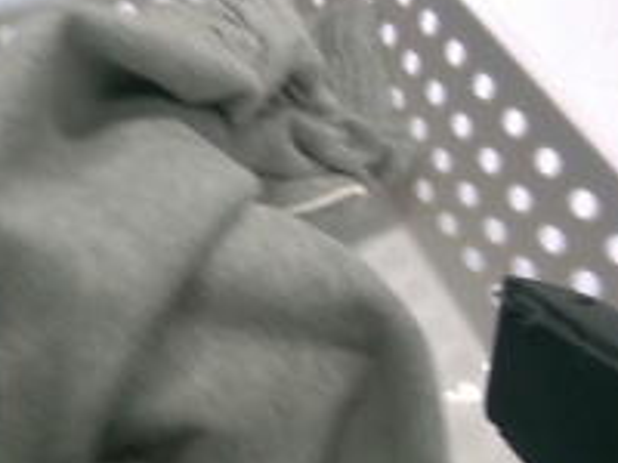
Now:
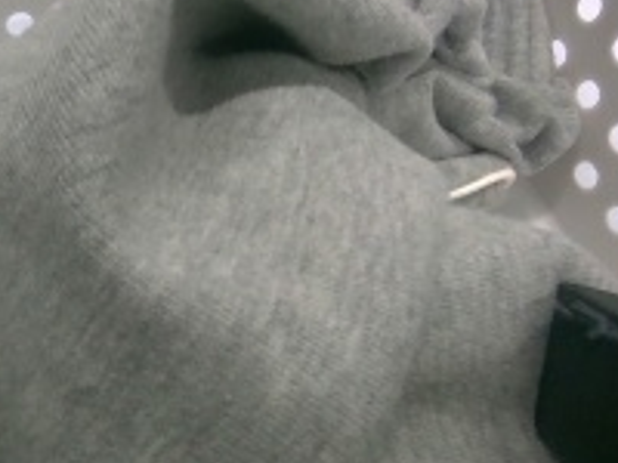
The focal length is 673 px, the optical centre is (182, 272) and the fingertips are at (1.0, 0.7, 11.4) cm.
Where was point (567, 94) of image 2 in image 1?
[401, 127]
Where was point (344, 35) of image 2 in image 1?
[190, 84]
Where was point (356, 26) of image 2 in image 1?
[197, 78]
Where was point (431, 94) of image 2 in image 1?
[286, 127]
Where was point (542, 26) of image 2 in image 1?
[381, 77]
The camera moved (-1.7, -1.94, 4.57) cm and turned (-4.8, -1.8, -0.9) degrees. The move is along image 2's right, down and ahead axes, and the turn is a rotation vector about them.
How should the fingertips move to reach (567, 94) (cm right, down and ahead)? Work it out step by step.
In image 1: (401, 127)
Lens distortion: small
Corrected for the turn = (401, 127) rotated by (4.8, 1.8, 0.9) degrees = (433, 69)
Disparity in x = 433 - 567 = -134 px
Pixels from centre = 433 - 182 = 251 px
Depth = (focal length · move right - pixels from centre · move ahead) / disparity = (673 · (-1.7) - 251 · 4.57) / (-134) = (-1144.1 - 1147.07) / (-134) = -2291.17 / (-134) = 17.1 cm
Right of the camera = (x - centre x) · depth / focal length = (567 - 182) · 17.1 / 673 = 9.8 cm
Down from the camera = (y - centre y) · depth / focal length = (94 - 272) · 17.1 / 673 = -4.5 cm
Offset = (right, down, depth) - fingertips = (9.8, -4.5, 17.1) - (1.0, 0.7, 11.4) = (8.8, -5.2, 5.7) cm
Would the fingertips close on that exact spot? no
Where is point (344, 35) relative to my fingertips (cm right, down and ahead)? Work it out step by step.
In image 1: (190, 84)
Lens distortion: small
Corrected for the turn = (190, 84) rotated by (4.8, 1.8, 0.9) degrees = (215, 22)
Disparity in x = 215 - 344 = -129 px
Pixels from centre = 215 - 182 = 33 px
Depth = (focal length · move right - pixels from centre · move ahead) / disparity = (673 · (-1.7) - 33 · 4.57) / (-129) = (-1144.1 - 150.81) / (-129) = -1294.91 / (-129) = 10.0 cm
Right of the camera = (x - centre x) · depth / focal length = (344 - 182) · 10.0 / 673 = 2.4 cm
Down from the camera = (y - centre y) · depth / focal length = (35 - 272) · 10.0 / 673 = -3.5 cm
Offset = (right, down, depth) - fingertips = (2.4, -3.5, 10.0) - (1.0, 0.7, 11.4) = (1.4, -4.2, -1.4) cm
Would the fingertips close on that exact spot? no
